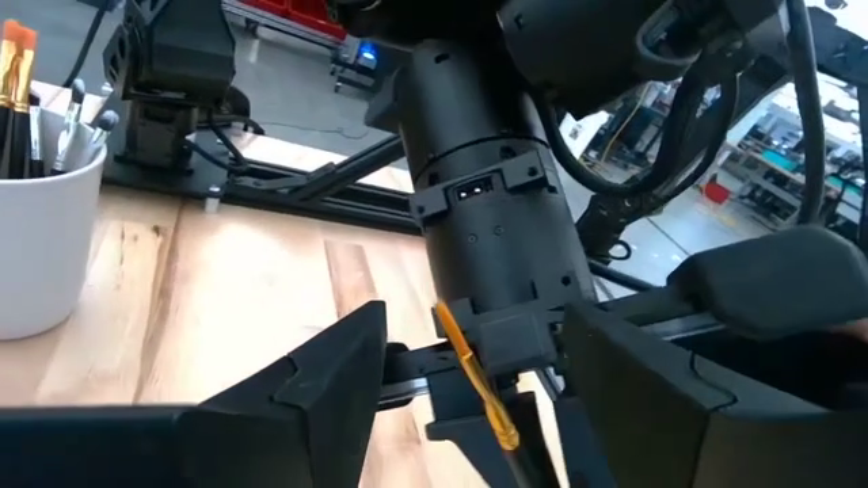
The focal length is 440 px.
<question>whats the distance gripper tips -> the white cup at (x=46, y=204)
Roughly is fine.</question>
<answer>My estimate: 0.24 m.</answer>
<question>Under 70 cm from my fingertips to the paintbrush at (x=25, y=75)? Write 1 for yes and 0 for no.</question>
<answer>1</answer>
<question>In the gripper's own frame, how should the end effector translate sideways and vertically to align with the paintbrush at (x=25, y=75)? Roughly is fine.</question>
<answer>Move 0.24 m to the left and 0.06 m up.</answer>
